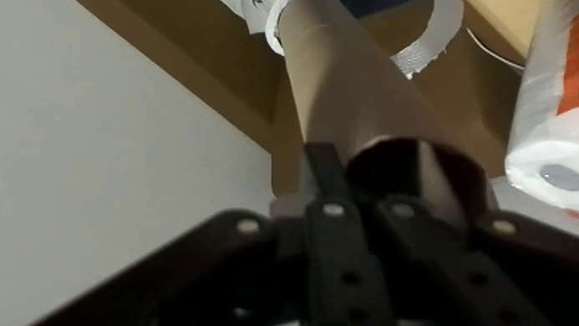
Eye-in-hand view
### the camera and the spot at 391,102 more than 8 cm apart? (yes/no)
Yes.

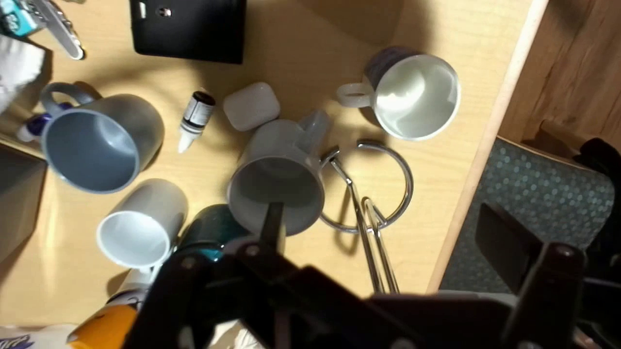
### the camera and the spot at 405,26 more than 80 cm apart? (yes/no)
No.

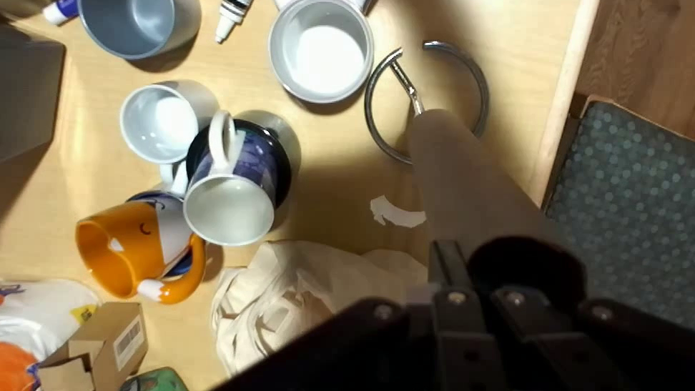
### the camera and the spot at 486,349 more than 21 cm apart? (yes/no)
No.

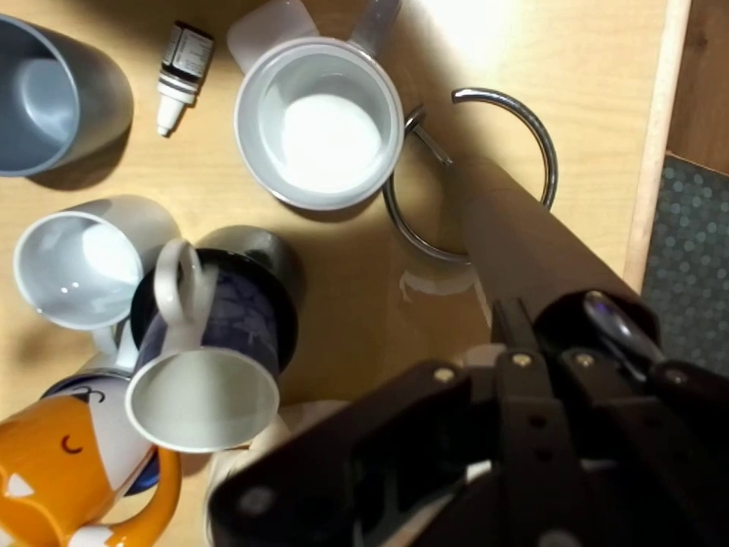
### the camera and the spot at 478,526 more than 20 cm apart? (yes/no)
No.

